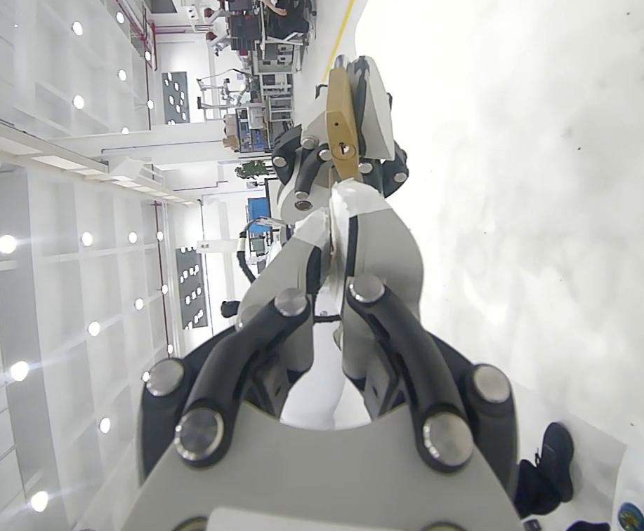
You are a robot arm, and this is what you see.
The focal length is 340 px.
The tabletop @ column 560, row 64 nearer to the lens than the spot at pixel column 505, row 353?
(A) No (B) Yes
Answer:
B
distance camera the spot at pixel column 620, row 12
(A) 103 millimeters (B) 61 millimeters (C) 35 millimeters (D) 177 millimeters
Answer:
D
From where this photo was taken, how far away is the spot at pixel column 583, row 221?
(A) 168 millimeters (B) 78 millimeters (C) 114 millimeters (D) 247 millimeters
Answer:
D
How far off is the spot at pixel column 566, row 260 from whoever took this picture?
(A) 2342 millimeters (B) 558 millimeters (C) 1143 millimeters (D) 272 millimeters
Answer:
D
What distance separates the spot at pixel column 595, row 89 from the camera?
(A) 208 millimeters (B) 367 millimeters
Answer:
A
